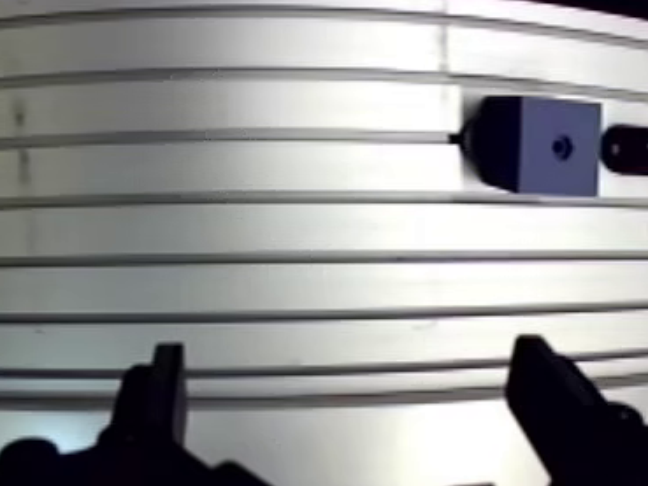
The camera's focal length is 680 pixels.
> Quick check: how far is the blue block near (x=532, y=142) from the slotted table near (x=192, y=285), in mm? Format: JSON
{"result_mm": 293}
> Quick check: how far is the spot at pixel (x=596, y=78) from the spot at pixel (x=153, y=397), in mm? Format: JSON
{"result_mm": 548}
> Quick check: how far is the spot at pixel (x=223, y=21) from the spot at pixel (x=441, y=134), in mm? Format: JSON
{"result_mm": 199}
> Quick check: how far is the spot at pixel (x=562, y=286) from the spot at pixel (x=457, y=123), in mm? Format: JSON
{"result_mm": 183}
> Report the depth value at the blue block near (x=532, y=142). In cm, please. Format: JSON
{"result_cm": 49.3}
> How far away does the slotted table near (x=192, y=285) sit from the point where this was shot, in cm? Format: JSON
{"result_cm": 54.3}
